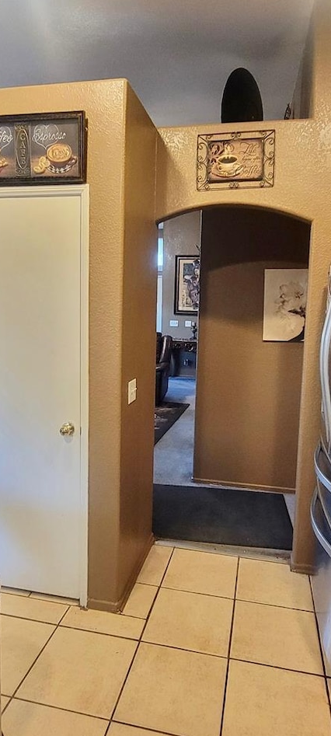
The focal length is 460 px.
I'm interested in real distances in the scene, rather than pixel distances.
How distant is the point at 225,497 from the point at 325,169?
2.57m

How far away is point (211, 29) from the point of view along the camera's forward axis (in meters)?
2.70

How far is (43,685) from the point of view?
2017 mm

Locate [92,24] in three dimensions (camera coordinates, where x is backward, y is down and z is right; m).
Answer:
(-2.70, -2.08, -0.44)

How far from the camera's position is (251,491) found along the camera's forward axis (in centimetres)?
398

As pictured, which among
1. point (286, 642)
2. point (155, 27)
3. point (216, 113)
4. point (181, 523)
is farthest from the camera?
point (216, 113)

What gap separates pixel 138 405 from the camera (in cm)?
269

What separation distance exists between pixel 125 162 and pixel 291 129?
1.01 metres

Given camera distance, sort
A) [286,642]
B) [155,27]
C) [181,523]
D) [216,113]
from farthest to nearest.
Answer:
1. [216,113]
2. [181,523]
3. [155,27]
4. [286,642]

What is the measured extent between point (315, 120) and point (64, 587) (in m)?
2.90

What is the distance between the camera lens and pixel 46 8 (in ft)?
8.40

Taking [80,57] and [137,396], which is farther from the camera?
[80,57]

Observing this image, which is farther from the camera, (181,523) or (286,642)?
(181,523)

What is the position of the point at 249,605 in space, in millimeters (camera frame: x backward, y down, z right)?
(-2559, 1278, 453)

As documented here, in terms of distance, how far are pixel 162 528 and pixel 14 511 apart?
117cm

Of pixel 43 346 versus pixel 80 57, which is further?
pixel 80 57

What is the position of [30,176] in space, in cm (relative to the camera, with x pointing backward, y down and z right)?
(-224, -95, -67)

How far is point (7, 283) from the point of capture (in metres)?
2.38

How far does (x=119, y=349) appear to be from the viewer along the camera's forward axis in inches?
90.6

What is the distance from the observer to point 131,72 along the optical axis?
334cm

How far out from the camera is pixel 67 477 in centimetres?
245

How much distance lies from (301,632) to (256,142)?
2601mm

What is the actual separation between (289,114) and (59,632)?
368 centimetres
